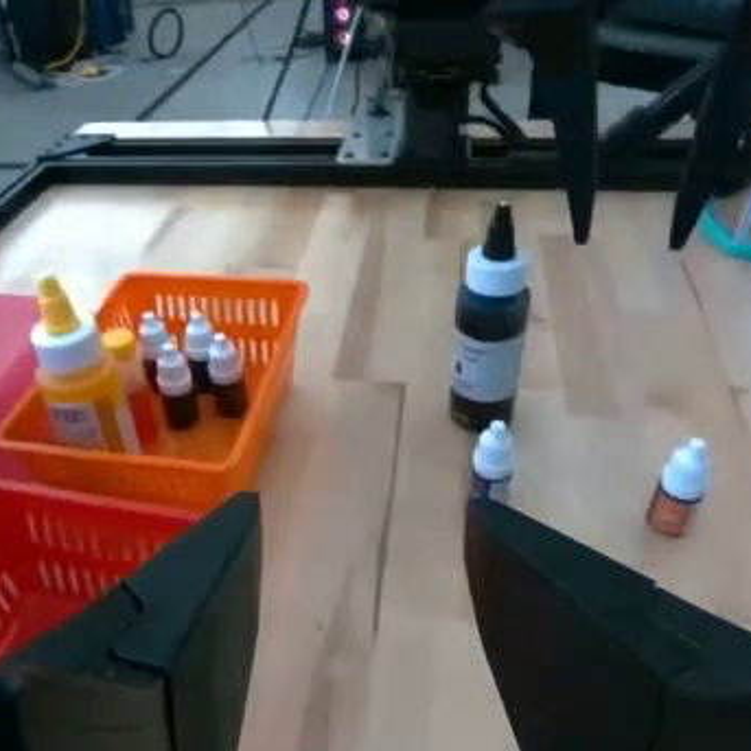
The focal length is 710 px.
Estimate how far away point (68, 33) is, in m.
3.850
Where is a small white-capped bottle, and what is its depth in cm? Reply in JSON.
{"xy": [491, 482], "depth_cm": 31.7}
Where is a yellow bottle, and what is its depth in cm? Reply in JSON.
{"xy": [77, 373], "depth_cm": 29.6}
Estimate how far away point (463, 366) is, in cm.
35.8
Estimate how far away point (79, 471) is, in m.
0.301
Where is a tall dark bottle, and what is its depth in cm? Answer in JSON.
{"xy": [495, 296], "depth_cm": 32.7}
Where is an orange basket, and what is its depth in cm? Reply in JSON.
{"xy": [202, 467], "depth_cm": 28.5}
